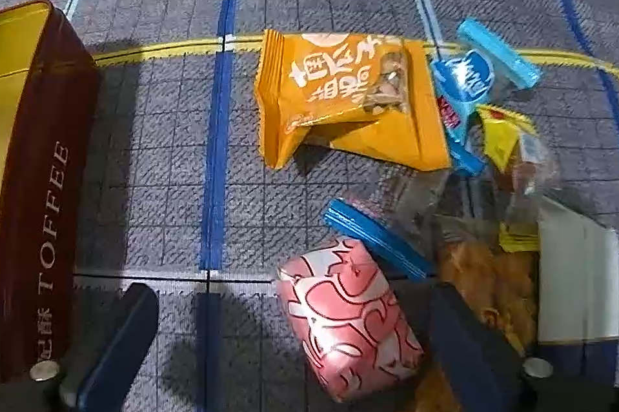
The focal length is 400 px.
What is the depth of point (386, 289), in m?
0.12
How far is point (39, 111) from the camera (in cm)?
12.4
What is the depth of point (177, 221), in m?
0.15
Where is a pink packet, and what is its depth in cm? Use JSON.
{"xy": [350, 326], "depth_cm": 11.2}
